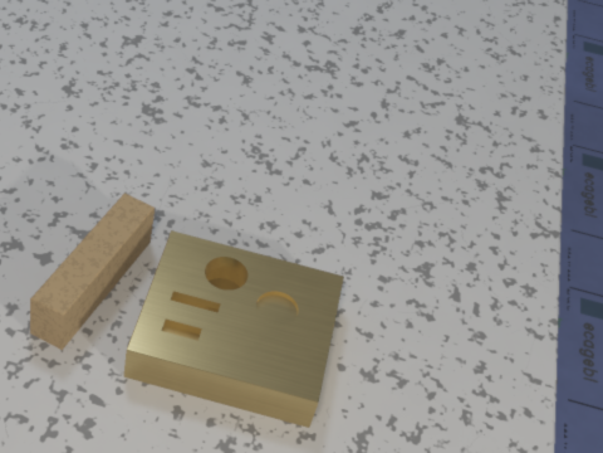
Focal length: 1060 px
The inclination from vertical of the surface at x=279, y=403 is 0 degrees.
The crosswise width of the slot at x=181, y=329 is 1.0 centimeters.
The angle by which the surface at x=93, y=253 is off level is 0 degrees.
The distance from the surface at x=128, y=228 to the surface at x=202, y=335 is 9.6 centimeters.
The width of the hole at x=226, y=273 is 3.0 centimeters.
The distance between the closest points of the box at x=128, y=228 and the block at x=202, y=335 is 1.7 centimeters.
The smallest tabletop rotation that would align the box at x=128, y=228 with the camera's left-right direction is 65 degrees.
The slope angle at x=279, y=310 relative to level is 0 degrees.
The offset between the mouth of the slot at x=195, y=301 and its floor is 0.6 centimeters.
